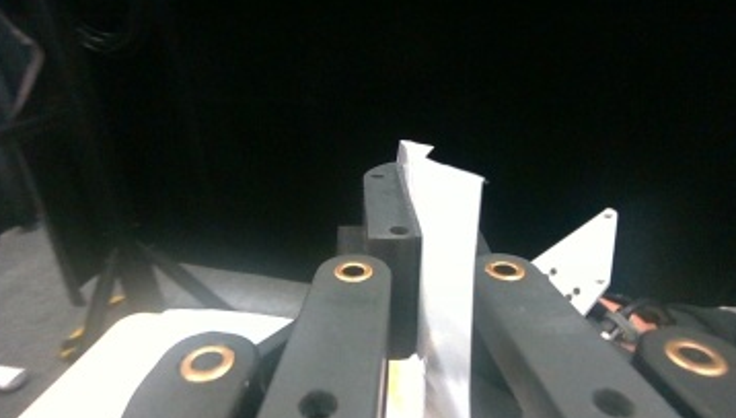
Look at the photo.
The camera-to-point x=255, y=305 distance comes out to fifty-four inches.
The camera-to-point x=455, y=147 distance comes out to forty-four inches.
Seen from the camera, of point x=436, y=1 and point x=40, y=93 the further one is point x=40, y=93.
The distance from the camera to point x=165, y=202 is fifty-six inches.
